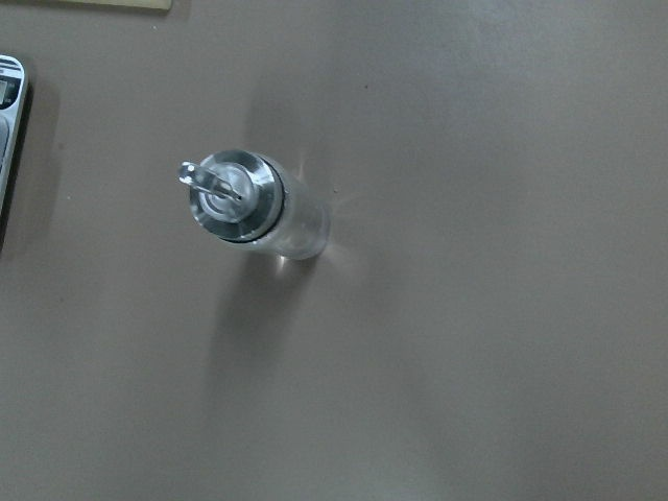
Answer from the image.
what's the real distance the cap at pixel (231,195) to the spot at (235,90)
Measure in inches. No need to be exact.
8 inches

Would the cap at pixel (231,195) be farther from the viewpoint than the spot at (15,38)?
No

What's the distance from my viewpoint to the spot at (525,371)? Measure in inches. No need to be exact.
16 inches

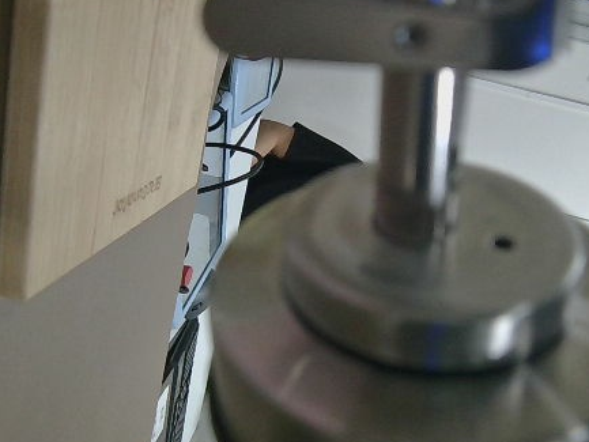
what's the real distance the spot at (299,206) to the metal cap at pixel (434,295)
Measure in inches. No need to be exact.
2 inches

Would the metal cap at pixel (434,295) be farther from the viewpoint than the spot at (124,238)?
No

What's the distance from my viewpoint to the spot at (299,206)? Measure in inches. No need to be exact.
6 inches

